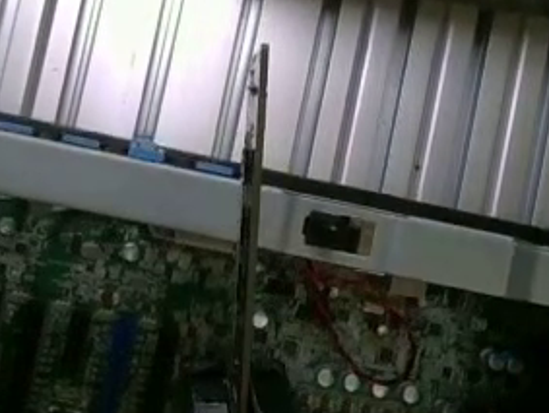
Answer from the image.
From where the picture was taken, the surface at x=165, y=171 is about 20 centimetres away.
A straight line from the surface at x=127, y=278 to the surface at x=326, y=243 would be 16 centimetres long.
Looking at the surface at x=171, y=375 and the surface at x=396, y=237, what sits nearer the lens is the surface at x=396, y=237.
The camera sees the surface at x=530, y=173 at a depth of 40 centimetres.
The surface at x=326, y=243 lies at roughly 21 centimetres from the camera.
